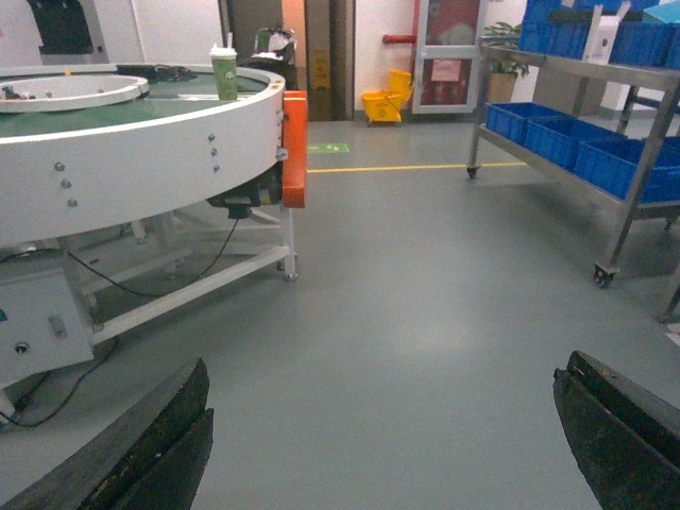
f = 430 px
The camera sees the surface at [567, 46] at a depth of 225.5cm.
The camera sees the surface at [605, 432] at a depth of 8.9cm.
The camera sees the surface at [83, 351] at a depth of 128.5cm.
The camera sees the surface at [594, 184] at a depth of 201.6cm.
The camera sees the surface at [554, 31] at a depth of 236.0cm.
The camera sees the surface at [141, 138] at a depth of 107.6cm.
